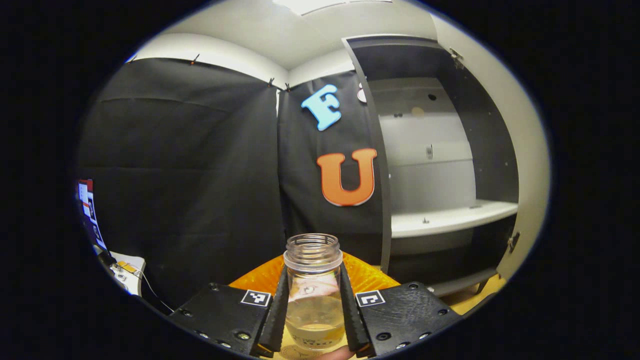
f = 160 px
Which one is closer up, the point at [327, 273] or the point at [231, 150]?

the point at [327, 273]

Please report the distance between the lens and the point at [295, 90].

98.9 centimeters

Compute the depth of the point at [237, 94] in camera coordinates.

72.2 centimeters

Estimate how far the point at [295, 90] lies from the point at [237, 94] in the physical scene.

44.1 centimeters

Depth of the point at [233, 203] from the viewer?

69.7 centimeters

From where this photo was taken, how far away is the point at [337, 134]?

81.1 centimeters

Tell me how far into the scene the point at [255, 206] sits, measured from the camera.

77.5 centimeters

